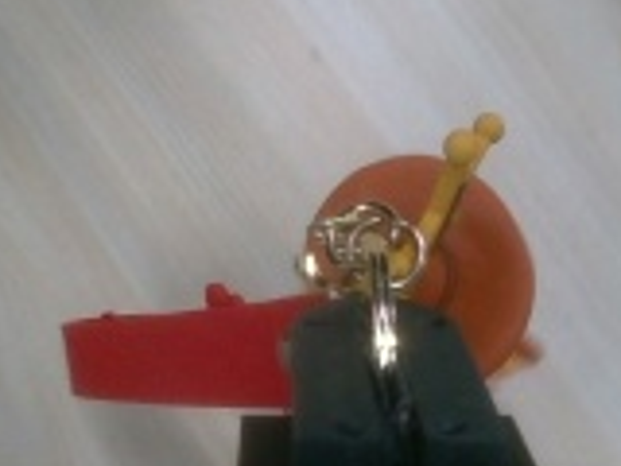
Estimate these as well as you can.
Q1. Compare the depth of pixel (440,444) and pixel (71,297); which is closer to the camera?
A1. That would be pixel (440,444).

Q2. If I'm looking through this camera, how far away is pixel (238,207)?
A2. About 9.1 inches from the camera.

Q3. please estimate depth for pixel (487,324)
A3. Depth: 5.4 inches.

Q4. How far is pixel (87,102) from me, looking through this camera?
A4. Approximately 9.5 inches.

